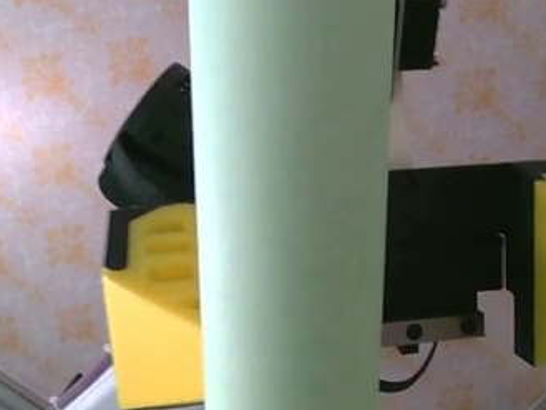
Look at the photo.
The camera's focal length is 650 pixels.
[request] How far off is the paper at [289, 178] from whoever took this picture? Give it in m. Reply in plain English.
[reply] Seen from the camera, the paper at [289, 178] lies at a depth of 0.052 metres.
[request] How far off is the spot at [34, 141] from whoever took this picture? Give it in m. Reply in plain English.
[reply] Seen from the camera, the spot at [34, 141] lies at a depth of 0.746 metres.
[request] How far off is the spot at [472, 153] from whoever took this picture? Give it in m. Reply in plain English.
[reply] Seen from the camera, the spot at [472, 153] lies at a depth of 0.736 metres.
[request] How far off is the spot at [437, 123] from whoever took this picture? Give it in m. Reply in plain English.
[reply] Seen from the camera, the spot at [437, 123] lies at a depth of 0.730 metres.
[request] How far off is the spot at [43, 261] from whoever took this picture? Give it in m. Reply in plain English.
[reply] Seen from the camera, the spot at [43, 261] lies at a depth of 0.772 metres.
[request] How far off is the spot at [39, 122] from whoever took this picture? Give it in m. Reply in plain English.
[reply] Seen from the camera, the spot at [39, 122] lies at a depth of 0.742 metres.
